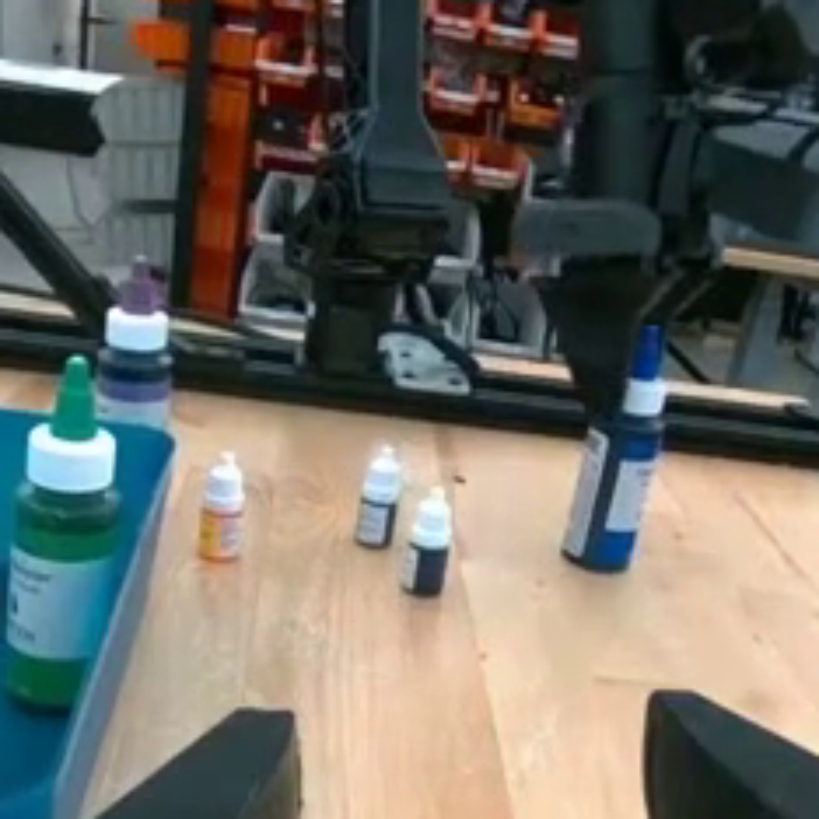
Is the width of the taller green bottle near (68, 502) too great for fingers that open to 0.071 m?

No.

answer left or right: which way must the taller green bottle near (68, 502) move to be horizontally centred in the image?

right

